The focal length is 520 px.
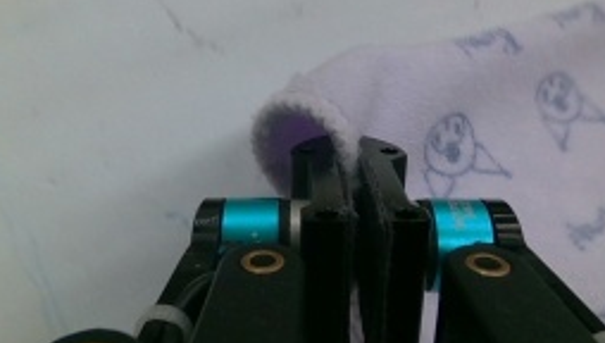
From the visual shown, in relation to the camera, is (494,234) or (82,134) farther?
(82,134)

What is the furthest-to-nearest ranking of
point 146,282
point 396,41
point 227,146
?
point 396,41 > point 227,146 > point 146,282

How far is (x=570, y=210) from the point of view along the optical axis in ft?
0.50

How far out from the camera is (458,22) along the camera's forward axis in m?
0.19

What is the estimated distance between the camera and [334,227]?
0.08 metres

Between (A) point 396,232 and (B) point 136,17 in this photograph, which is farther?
(B) point 136,17

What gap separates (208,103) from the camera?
0.16 m

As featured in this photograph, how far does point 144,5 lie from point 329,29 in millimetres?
64

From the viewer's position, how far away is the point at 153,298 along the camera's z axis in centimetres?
12.6

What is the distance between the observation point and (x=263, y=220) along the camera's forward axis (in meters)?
0.08

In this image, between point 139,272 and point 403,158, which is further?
point 139,272

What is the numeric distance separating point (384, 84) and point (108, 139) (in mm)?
81

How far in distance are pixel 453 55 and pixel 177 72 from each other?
8.8 cm

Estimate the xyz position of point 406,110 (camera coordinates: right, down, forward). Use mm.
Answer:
(30, -18, 153)

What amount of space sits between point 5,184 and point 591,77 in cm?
19.1

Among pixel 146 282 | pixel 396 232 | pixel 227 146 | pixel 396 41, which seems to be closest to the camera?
pixel 396 232

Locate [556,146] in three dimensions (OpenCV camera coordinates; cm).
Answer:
(8.2, -0.8, 16.8)

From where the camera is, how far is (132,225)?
13.4cm

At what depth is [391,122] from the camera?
5.87 inches

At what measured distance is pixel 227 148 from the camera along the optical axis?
150 millimetres

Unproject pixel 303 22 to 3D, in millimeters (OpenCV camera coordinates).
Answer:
(0, -52, 180)

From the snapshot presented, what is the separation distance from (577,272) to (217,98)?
11.1cm

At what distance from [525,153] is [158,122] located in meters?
0.11
